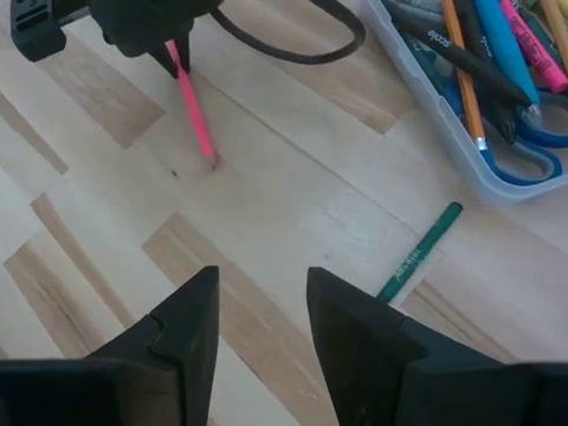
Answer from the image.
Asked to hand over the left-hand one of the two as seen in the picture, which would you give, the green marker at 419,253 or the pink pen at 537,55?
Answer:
The green marker.
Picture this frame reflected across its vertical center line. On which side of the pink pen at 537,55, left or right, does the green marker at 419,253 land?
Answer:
Right.
